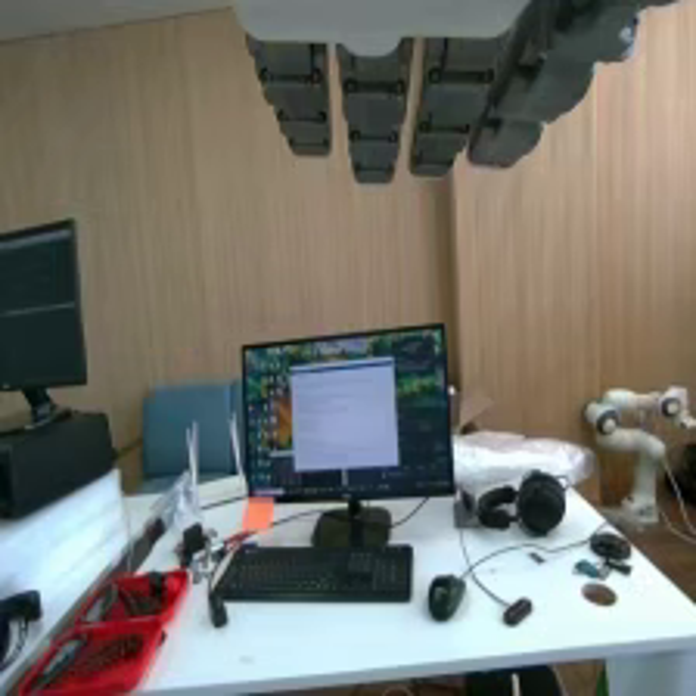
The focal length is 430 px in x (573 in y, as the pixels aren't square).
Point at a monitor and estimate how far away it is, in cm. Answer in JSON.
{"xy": [346, 411], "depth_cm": 111.9}
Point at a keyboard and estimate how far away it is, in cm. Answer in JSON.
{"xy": [315, 573], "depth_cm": 97.2}
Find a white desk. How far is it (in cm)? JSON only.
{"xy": [296, 654], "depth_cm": 78.7}
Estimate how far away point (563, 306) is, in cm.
257.4
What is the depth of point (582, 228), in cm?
254.8
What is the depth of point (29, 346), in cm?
112.1
